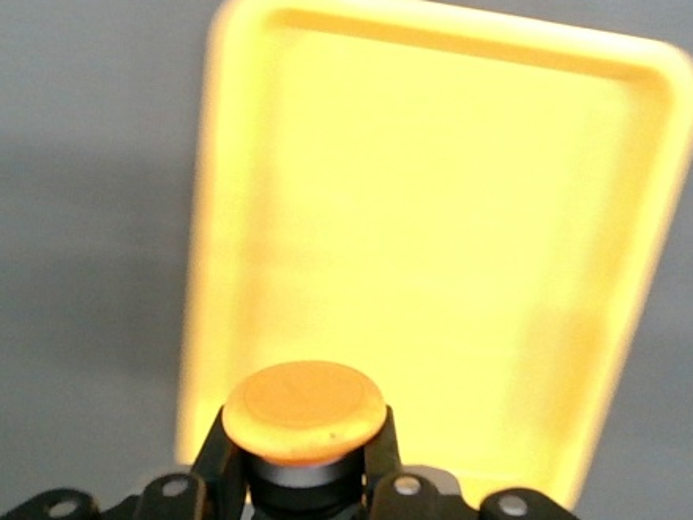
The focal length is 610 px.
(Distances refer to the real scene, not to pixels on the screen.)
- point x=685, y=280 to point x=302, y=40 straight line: 28.9 centimeters
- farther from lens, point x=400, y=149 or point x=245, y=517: point x=400, y=149
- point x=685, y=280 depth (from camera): 40.2 centimeters
